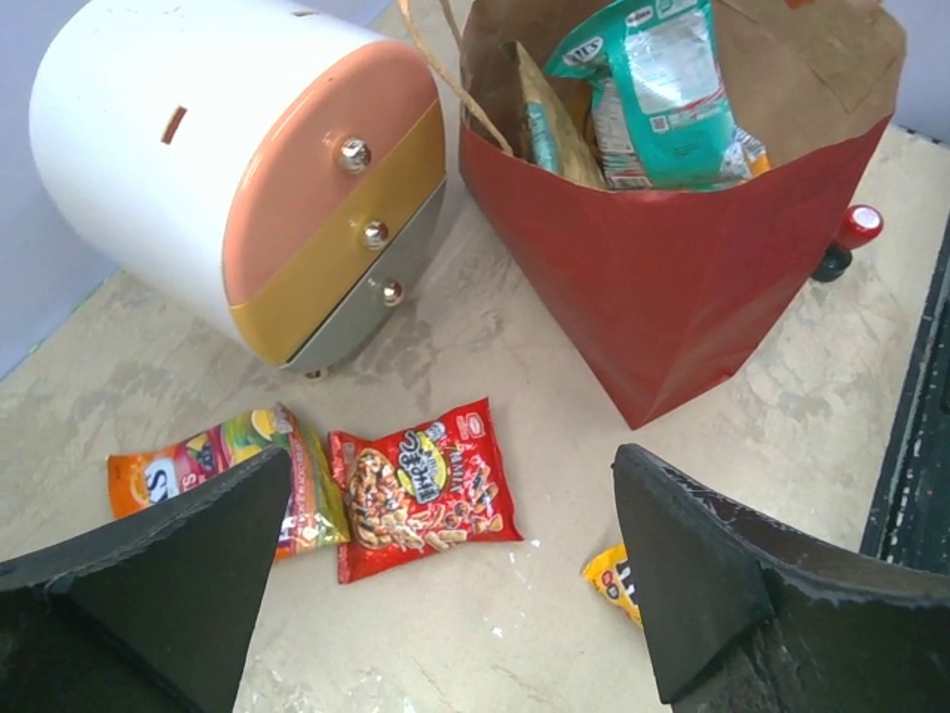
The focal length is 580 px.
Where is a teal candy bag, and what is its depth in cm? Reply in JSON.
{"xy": [664, 122], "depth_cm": 44.3}
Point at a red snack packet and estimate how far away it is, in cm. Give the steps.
Position in the image: (426, 490)
Endpoints: (348, 505), (502, 467)
Size in the image = √((502 − 348)² + (505 − 467)²) = 159 px
Physical size ≈ 12.1 cm
Depth = focal length × physical size ÷ size in the image = 580 × 12.1 ÷ 159 = 44.1 cm
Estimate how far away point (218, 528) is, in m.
0.11
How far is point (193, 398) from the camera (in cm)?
50.2
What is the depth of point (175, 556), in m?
0.09
